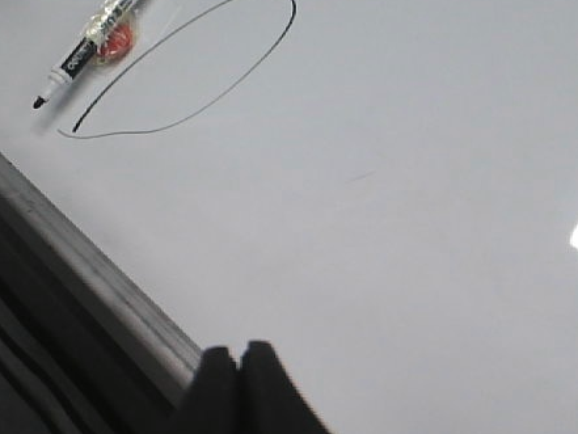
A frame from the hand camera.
Could you estimate how far the point at (3, 43) is from the camera? A rough figure will do. Answer: 49 cm
What distance is the point at (122, 262) from the camera at? A rough figure will do. Answer: 37 cm
Estimate depth: the point at (101, 47). A rough figure will do. Answer: 44 cm
What is the distance between the camera and the point at (300, 140)? A rough figure will do. Answer: 38 cm
whether the point at (438, 429) is farther from the viewer than the point at (337, 226) Answer: no
Measure the point at (337, 226) to the point at (122, 262), straight line. A rough figure will do. Answer: 13 cm
